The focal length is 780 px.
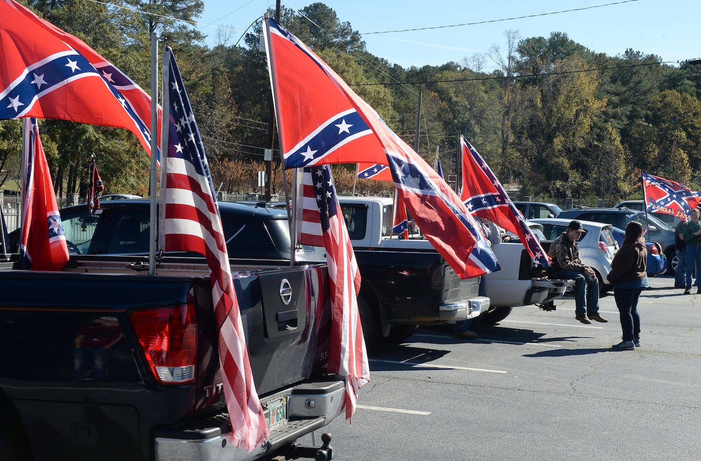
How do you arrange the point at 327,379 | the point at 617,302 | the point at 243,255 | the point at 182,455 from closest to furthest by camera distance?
the point at 182,455 → the point at 327,379 → the point at 243,255 → the point at 617,302

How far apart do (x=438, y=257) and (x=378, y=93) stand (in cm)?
5772

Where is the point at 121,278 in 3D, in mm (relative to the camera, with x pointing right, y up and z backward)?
(-1028, -213, -3524)

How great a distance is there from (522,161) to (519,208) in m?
47.5

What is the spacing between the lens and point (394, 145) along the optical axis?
5432 millimetres

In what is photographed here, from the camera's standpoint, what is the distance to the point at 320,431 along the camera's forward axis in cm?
615

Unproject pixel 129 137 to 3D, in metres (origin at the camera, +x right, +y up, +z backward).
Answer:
(-10.10, 4.23, -35.80)

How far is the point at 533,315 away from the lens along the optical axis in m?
13.4

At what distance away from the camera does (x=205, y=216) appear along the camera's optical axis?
3974mm

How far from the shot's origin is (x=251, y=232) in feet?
26.3

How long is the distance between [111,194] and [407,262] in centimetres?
3011

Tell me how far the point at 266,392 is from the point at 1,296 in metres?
1.38

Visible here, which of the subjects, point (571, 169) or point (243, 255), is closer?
point (243, 255)

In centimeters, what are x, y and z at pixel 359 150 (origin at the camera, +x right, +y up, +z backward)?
(6, 54, -527)

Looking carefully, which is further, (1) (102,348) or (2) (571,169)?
(2) (571,169)

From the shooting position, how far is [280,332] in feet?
13.8

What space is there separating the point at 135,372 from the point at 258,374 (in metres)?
0.78

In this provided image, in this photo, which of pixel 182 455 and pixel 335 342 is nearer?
pixel 182 455

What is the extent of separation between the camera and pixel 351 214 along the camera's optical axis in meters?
10.2

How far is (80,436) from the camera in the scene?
11.3ft

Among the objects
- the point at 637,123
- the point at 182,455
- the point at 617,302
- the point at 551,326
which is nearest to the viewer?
the point at 182,455

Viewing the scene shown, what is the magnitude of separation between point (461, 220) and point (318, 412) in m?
2.11

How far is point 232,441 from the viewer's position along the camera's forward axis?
356cm
